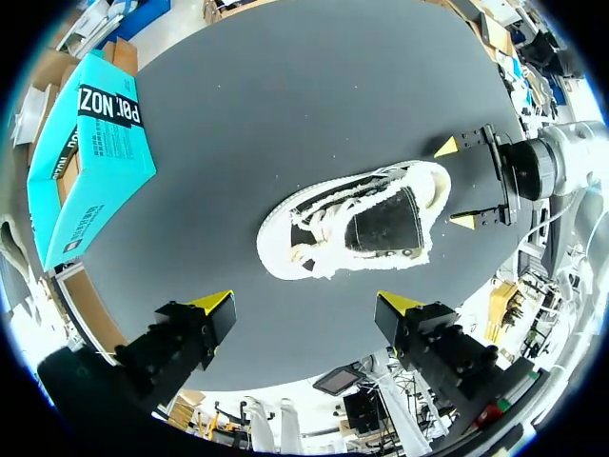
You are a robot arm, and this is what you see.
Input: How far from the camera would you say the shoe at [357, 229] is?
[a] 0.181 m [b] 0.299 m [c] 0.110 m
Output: a
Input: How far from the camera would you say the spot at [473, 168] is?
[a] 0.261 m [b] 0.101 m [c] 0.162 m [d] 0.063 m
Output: a
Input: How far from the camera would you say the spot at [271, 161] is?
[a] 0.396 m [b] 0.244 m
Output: b
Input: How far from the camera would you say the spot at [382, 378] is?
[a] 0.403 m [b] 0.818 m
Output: b
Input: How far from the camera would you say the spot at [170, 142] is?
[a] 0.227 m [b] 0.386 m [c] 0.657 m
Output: a
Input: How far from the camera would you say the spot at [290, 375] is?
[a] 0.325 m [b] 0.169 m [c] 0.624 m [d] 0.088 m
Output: a
